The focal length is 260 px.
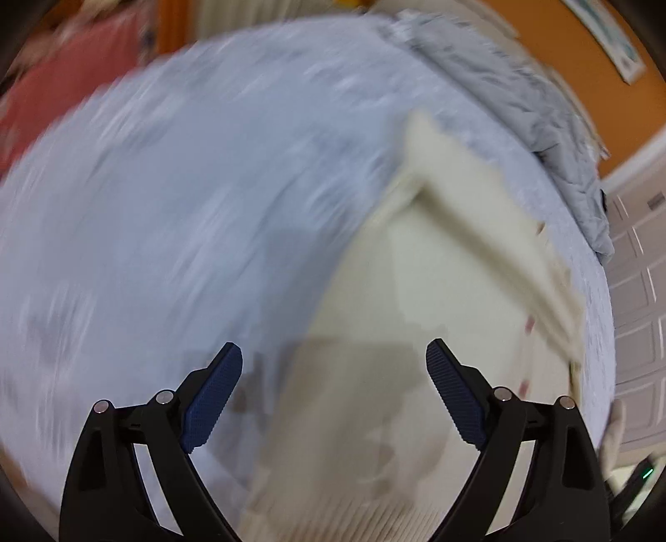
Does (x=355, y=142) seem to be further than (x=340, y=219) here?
Yes

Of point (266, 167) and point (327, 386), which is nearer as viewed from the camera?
point (327, 386)

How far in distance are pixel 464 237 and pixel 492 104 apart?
0.761 m

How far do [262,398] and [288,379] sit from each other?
2.0cm

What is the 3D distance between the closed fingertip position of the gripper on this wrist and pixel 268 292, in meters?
0.057

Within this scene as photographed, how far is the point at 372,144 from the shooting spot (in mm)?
263

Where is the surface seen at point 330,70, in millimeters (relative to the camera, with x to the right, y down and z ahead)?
(-3, -315, 313)

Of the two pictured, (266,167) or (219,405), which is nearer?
(219,405)

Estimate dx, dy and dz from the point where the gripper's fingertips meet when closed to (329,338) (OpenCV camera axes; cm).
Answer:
(-0.2, 0.8, 2.7)

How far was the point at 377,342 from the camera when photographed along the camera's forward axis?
0.548 ft

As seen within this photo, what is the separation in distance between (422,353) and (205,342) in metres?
0.150

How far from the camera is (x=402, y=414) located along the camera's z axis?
15.4 cm

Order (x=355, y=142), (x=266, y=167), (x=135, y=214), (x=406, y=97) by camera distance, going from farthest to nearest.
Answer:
(x=406, y=97)
(x=355, y=142)
(x=266, y=167)
(x=135, y=214)

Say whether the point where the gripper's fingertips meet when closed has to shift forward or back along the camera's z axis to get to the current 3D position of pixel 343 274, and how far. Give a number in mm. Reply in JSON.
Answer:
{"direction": "forward", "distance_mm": 51}

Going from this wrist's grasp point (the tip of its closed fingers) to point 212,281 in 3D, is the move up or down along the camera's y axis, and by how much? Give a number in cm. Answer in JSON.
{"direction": "up", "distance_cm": 2.8}

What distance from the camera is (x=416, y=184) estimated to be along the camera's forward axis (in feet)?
0.778

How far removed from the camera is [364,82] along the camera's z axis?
0.333 m

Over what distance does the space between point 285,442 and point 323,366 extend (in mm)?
53

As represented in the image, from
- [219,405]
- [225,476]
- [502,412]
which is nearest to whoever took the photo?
[502,412]

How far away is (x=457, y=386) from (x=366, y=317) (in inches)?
3.71

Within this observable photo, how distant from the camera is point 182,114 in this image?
0.188 metres

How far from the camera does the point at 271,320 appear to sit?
15.8cm

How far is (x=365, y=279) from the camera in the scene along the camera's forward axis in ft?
0.602

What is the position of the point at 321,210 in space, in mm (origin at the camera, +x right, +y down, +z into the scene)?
(-8, -49, 202)

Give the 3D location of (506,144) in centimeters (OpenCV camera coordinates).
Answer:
(49.6, -36.0, 53.8)

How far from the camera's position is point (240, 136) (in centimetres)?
20.1
